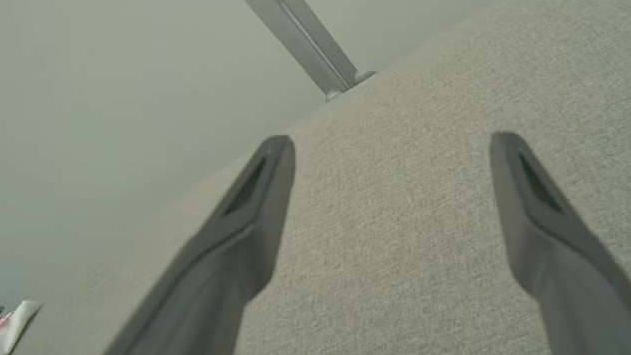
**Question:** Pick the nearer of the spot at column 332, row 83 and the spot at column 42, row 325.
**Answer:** The spot at column 42, row 325

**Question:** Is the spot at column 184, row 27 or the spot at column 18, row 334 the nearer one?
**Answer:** The spot at column 18, row 334

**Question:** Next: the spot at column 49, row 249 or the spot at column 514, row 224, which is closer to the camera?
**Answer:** The spot at column 514, row 224

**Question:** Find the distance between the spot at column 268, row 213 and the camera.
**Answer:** Approx. 9.2 centimeters

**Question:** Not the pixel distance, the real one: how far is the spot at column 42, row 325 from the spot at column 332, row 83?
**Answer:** Approx. 52.4 centimeters

